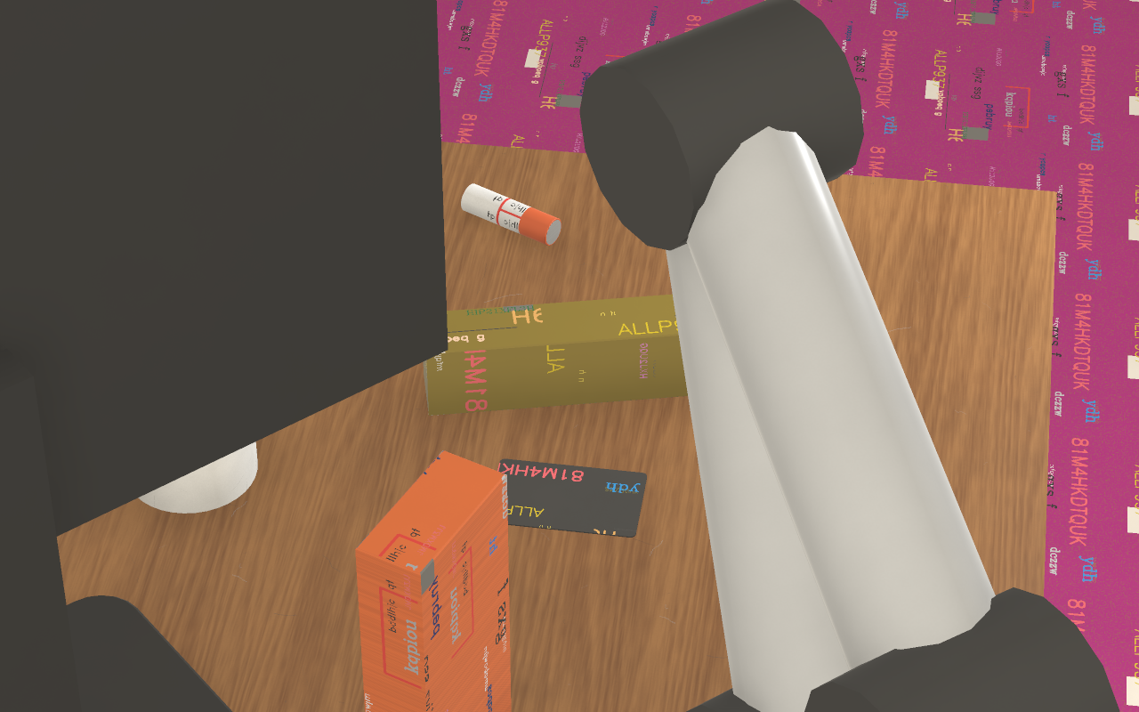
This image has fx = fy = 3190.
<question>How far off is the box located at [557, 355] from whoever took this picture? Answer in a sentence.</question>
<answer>The depth is 186 centimetres.</answer>
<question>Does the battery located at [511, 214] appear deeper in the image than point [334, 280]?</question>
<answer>yes</answer>
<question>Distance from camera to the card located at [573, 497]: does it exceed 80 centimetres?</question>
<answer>yes</answer>
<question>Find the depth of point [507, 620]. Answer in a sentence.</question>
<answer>The camera is 164 centimetres from point [507, 620].</answer>
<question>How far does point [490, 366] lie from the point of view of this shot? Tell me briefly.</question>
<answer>Roughly 186 centimetres.</answer>
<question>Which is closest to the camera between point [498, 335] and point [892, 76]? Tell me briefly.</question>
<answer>Closer: point [498, 335]</answer>
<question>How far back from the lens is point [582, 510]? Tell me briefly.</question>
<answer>Around 182 centimetres.</answer>
